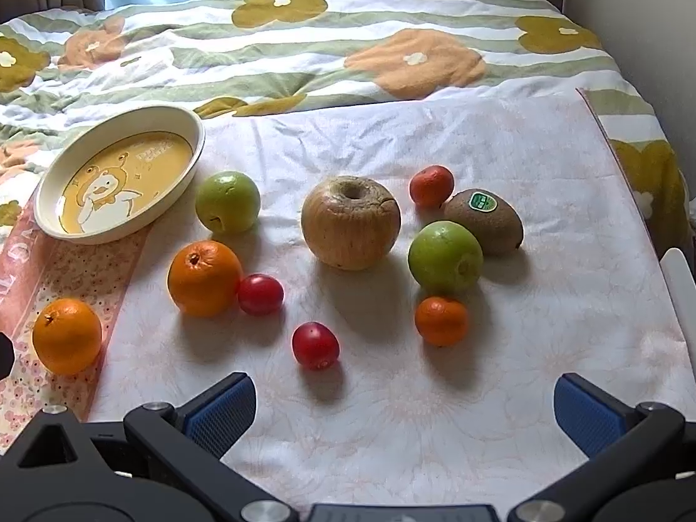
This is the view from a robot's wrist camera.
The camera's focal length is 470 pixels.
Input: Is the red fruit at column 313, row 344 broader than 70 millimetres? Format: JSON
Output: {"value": false}
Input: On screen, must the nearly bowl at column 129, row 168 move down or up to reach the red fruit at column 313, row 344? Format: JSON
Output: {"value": "down"}
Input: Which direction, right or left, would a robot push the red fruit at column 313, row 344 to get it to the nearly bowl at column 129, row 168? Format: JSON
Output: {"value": "left"}
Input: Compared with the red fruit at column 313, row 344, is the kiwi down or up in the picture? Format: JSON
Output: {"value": "up"}
